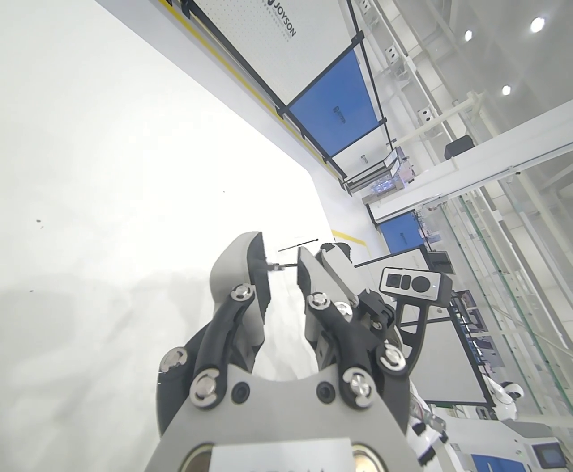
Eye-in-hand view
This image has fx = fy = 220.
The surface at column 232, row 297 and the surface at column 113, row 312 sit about 5.3 inches from each other.
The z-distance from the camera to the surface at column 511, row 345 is 133.7 inches.
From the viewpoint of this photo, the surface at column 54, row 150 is 6.4 inches away.
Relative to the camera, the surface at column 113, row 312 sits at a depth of 6.3 inches.
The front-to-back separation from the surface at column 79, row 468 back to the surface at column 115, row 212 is 2.8 inches.
